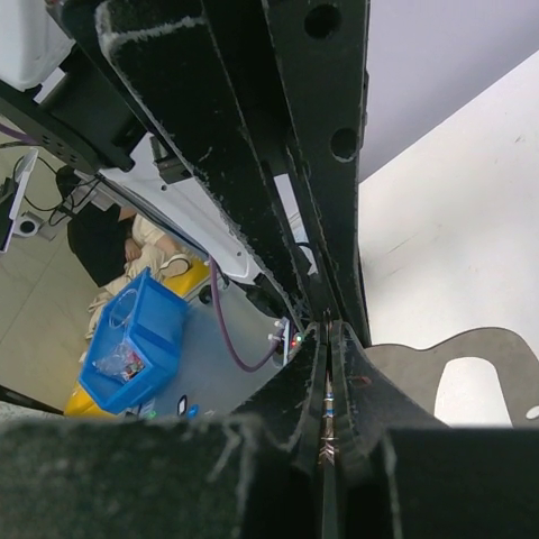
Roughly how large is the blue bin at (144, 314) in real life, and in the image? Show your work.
Actual span ≈ 24.5 cm
Edge pixels: (88, 392), (182, 299)
Span in pixels = sqrt((182 - 88)^2 + (392 - 299)^2) = 132 px
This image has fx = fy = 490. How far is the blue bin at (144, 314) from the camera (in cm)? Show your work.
Distance from the camera = focal length * actual span / span in pixels = 490 * 24.5 / 132 = 90.9 cm
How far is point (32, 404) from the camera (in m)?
2.413
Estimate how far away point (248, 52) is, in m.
0.117
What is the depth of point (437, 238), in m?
0.597
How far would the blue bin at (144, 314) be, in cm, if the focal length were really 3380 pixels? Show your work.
Distance from the camera = focal length * actual span / span in pixels = 3380 * 24.5 / 132 = 627.3 cm
